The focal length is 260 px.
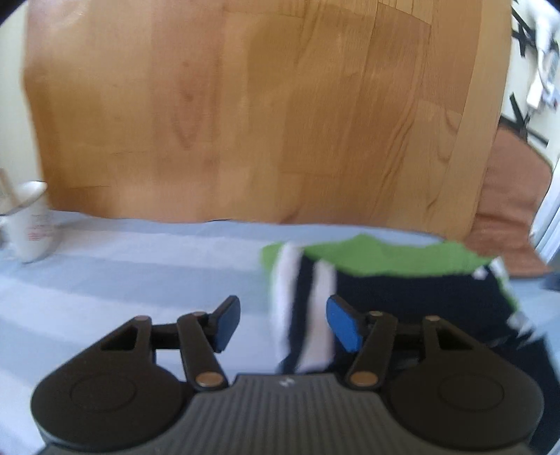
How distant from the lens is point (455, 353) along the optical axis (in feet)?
0.20

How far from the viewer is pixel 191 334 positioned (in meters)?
0.08

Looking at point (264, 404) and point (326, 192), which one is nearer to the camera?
point (264, 404)

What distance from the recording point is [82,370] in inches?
1.96

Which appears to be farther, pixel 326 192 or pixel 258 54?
pixel 326 192

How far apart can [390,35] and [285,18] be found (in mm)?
130

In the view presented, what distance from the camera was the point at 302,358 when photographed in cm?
19.6

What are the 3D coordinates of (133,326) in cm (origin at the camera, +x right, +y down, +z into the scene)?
(-5.8, 3.2, 8.2)

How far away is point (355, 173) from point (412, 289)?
0.17 meters

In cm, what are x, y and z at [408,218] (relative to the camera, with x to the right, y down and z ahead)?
(19.3, -3.6, 38.3)

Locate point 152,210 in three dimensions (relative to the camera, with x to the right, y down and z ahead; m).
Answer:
(-0.192, -0.044, 0.336)

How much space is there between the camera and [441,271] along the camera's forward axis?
29.4 centimetres

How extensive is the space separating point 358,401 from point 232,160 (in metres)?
0.31

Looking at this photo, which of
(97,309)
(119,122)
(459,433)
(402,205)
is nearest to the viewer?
(459,433)

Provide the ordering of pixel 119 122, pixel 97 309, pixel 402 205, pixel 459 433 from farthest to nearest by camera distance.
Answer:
1. pixel 402 205
2. pixel 119 122
3. pixel 97 309
4. pixel 459 433

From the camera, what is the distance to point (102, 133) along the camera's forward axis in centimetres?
26.3

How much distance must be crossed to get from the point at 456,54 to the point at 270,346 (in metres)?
0.43

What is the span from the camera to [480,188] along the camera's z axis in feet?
1.15

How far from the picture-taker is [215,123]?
286mm

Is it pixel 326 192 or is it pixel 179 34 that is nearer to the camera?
pixel 179 34

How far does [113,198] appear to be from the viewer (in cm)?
31.9

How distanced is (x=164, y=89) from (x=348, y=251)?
30.1 cm

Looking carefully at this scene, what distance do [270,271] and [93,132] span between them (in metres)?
0.31
